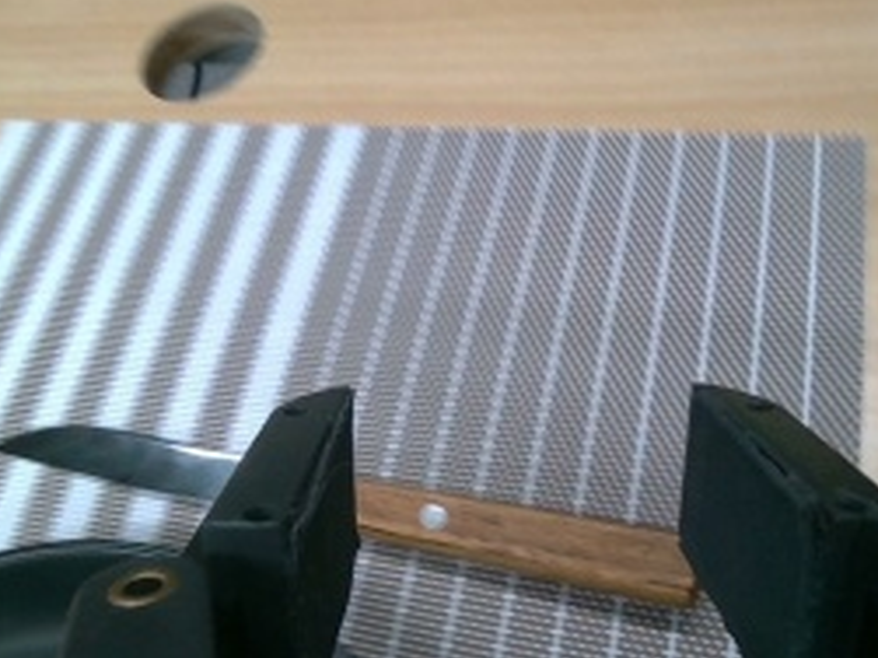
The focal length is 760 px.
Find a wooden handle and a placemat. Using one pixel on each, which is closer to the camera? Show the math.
Wooden handle: pixel (603, 558), depth ≈ 17.4 cm
Placemat: pixel (515, 278), depth ≈ 21.8 cm
Depths: 17.4 < 21.8
Closer: wooden handle
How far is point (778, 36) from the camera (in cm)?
23.6
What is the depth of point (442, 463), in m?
0.200
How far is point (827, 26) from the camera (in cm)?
23.4
